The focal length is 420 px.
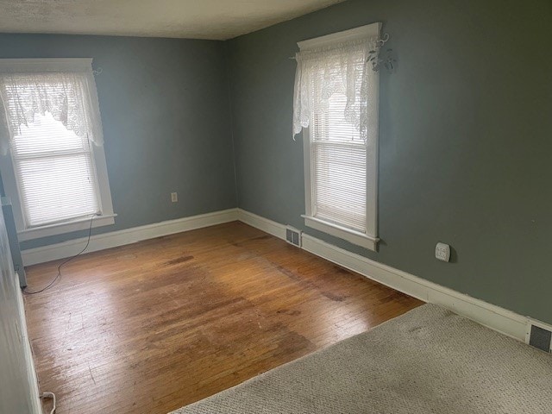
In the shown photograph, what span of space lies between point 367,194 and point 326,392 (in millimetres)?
1685

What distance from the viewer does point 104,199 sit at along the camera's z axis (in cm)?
446

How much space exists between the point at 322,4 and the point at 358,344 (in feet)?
8.29

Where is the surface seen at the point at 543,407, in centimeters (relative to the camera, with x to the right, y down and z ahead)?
(125, 94, 196)

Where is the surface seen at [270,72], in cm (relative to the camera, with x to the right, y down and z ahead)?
(-6, -138, 427)

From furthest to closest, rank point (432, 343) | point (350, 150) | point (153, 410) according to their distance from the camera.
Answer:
point (350, 150)
point (432, 343)
point (153, 410)

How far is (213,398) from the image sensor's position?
2119 mm

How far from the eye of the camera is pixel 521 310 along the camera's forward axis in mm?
2477

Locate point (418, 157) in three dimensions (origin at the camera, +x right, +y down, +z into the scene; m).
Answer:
(0.99, -0.34, 2.91)

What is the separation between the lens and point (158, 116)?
462 centimetres

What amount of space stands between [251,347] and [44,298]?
73.9 inches

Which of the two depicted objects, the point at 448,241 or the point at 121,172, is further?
the point at 121,172

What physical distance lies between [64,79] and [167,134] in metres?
1.15

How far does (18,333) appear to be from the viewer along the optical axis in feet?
6.48

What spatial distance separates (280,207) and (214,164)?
110cm

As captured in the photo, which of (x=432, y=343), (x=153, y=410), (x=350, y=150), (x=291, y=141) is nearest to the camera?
(x=153, y=410)

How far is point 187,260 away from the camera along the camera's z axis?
409cm

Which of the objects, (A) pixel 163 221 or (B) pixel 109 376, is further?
(A) pixel 163 221

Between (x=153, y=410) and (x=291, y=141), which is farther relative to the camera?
(x=291, y=141)

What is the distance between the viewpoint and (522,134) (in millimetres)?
2307

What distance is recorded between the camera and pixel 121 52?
4289mm

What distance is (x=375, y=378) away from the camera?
221cm

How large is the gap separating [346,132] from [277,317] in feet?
5.28
